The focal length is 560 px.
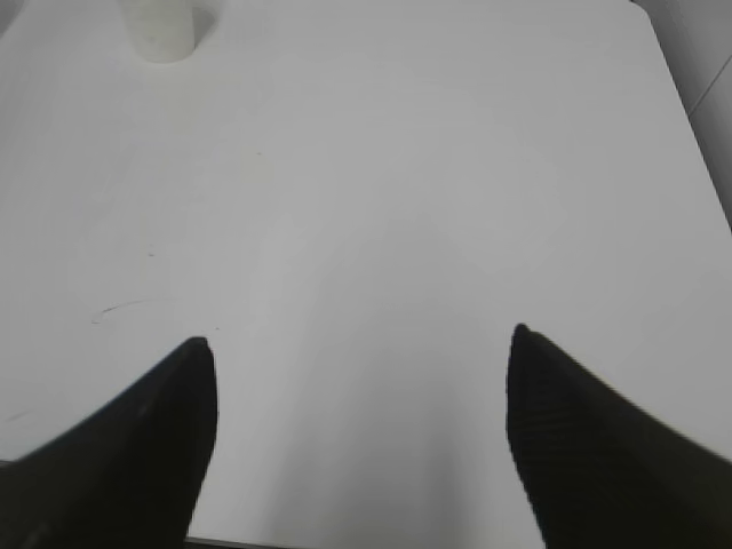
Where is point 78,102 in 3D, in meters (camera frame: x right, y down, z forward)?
(-0.237, -0.124, 0.462)

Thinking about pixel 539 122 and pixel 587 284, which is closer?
pixel 587 284

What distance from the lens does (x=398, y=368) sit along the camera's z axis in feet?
1.154

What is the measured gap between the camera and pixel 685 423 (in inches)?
13.68

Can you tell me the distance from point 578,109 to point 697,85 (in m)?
0.138

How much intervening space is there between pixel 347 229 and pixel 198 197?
0.370 ft

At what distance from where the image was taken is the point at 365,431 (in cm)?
32.7

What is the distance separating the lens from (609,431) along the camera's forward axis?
0.082 meters

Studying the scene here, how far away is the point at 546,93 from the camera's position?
53.1 cm

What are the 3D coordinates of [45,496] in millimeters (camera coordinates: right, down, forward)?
(-37, 28, 65)

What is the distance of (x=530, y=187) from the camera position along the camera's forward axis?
457 mm

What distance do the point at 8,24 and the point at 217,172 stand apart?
26.7cm

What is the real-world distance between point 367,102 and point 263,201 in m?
0.147

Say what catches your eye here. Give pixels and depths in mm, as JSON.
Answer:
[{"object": "scuff", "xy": [121, 305], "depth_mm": 359}]

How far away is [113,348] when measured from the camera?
34.2 centimetres

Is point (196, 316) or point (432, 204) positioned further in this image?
point (432, 204)

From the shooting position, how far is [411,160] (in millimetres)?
461
